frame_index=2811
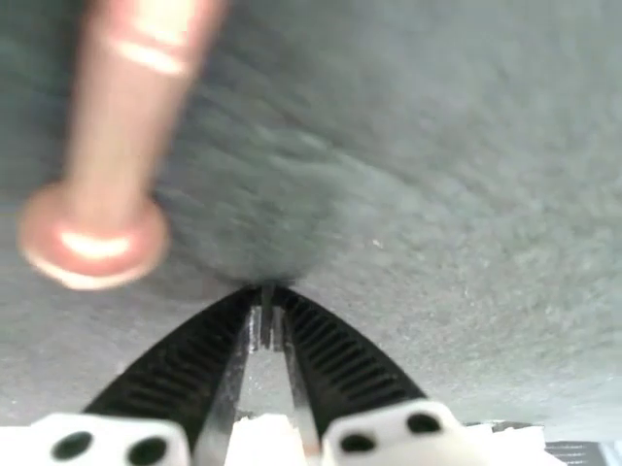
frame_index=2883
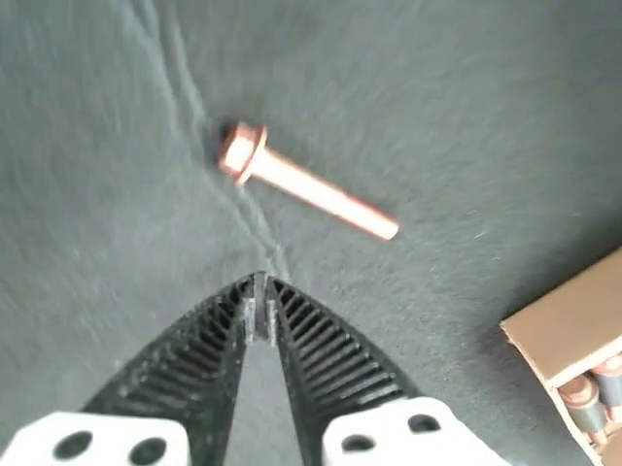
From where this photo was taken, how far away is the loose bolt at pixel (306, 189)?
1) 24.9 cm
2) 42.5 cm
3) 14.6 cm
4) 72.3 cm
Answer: 3
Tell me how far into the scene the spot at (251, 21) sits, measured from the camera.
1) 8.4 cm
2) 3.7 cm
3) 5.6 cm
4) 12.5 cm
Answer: 4
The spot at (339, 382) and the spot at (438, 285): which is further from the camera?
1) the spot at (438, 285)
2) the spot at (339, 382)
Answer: 1
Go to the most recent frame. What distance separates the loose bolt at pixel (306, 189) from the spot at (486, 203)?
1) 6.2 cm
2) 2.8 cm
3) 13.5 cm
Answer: 1
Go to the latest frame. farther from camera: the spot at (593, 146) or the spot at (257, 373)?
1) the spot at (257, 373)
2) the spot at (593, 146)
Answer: 1
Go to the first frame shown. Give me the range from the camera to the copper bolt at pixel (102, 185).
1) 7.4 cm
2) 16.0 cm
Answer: 1
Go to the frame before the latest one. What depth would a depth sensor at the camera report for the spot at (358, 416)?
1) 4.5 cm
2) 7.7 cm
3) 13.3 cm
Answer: 2
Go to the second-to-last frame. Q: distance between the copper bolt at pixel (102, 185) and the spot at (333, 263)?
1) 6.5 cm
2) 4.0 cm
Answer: 1
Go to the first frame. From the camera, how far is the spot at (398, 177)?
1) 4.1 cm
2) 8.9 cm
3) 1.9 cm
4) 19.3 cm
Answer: 2
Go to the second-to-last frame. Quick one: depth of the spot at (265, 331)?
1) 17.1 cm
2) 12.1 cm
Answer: 2
